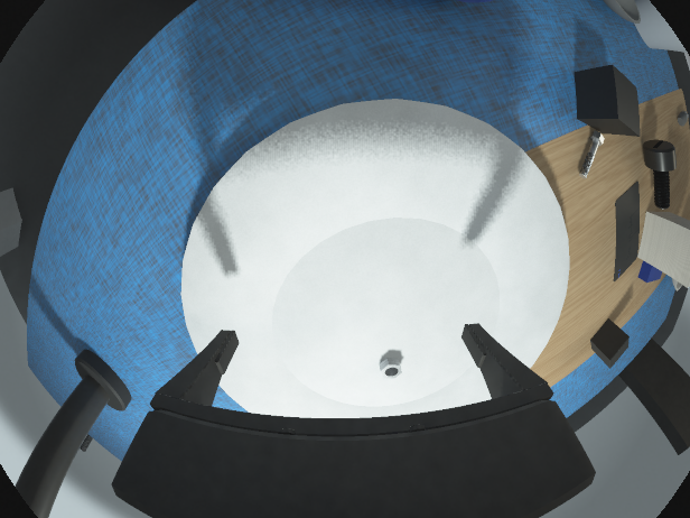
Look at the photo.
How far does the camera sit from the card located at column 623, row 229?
118 mm
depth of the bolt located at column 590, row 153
94 mm
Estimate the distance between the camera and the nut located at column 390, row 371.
151 mm
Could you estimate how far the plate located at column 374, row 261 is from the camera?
124 mm
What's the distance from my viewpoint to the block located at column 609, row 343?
139 mm
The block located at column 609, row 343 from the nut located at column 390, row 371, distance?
242 mm
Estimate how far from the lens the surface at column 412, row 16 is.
79 mm
